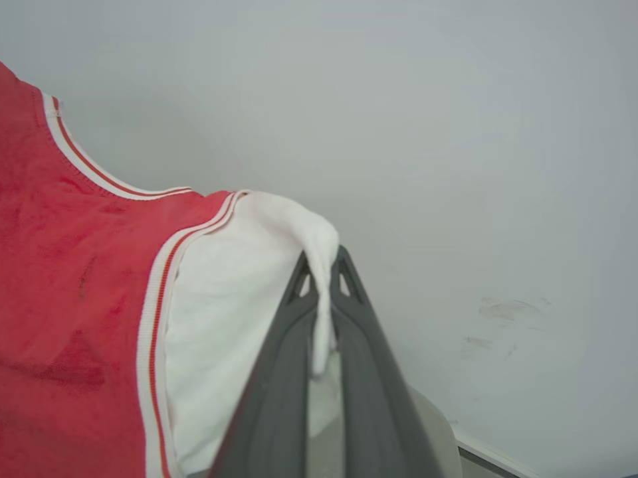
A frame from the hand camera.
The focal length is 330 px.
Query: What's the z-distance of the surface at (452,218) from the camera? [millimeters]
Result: It's about 461mm away.
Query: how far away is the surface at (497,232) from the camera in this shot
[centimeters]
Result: It's about 45.5cm away.
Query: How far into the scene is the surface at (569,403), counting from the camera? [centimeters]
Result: The camera is 51.1cm from the surface at (569,403).
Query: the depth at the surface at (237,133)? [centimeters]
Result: Roughly 47.6cm from the viewpoint.
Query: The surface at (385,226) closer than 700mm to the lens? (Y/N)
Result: Y.
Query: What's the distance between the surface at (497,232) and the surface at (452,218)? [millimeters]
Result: About 66mm, straight-line.
